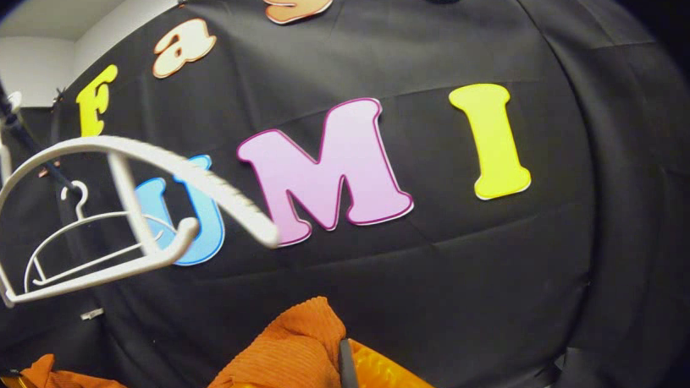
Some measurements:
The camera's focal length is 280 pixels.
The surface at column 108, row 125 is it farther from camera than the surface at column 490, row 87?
Yes.

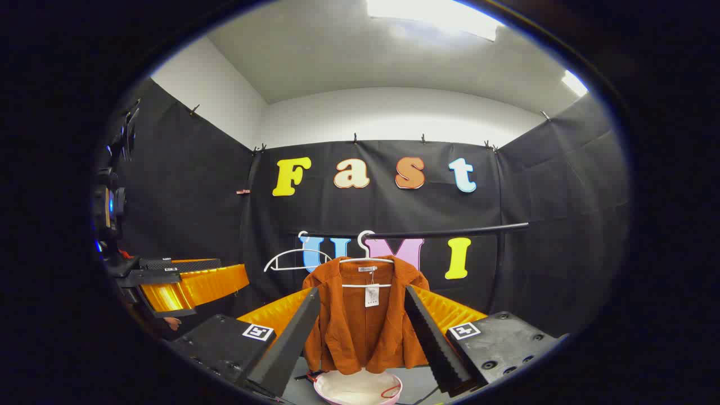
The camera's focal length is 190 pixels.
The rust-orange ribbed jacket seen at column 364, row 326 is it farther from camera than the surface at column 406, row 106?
No.

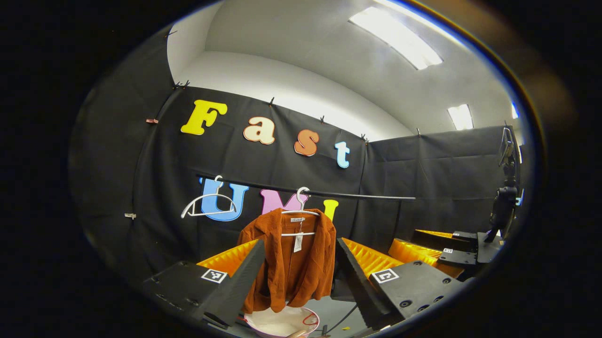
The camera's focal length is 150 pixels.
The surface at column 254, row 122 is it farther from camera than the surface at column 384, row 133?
No.

